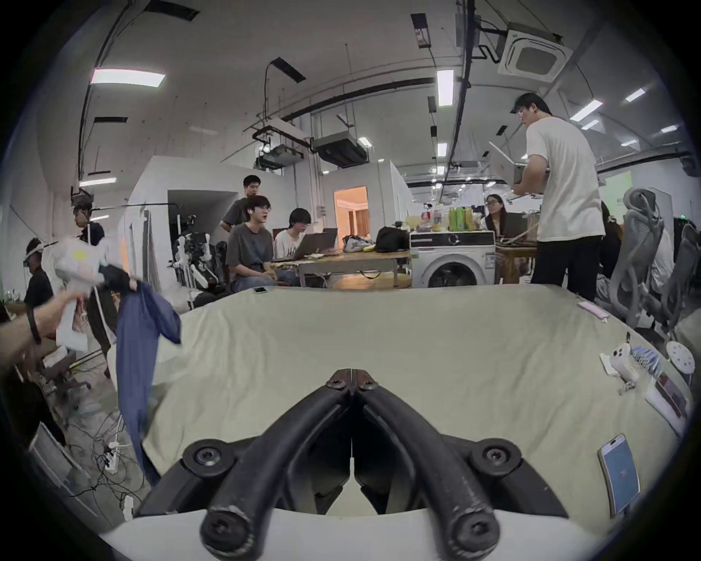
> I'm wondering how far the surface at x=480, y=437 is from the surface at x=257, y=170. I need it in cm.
It comes to 644.7 centimeters.
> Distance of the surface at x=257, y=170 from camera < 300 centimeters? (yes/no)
No
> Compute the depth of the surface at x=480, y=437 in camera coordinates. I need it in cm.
Close to 21.2 centimeters.
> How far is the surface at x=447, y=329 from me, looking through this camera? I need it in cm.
That's 57.3 centimeters.
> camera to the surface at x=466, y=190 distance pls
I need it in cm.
I'd estimate 692.0 centimeters.
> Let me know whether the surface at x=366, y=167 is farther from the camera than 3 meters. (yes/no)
Yes
